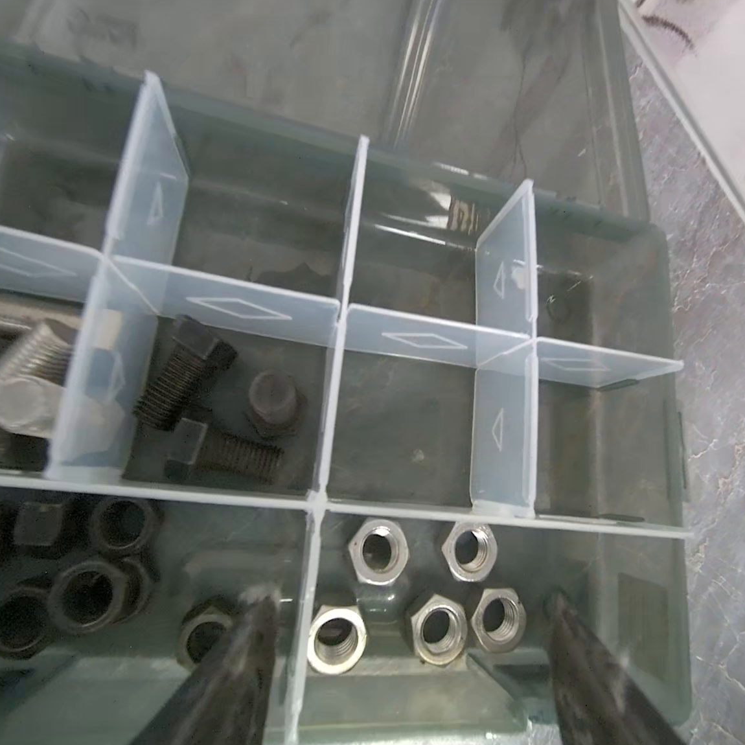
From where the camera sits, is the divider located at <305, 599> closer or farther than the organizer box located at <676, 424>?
closer

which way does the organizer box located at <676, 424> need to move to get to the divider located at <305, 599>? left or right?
left

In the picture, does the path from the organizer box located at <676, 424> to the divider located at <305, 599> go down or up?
down

